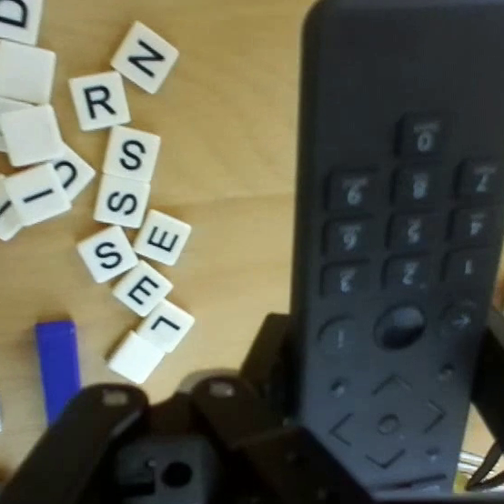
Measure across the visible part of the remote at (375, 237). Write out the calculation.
Actual span ≈ 4.4 cm
Opposite edges: (295, 234), (503, 242)
Apparent span = sqrt((503 - 295)^2 + (242 - 234)^2) = 208 px
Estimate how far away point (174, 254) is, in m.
0.284
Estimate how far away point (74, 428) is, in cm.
11.0
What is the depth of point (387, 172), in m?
0.126
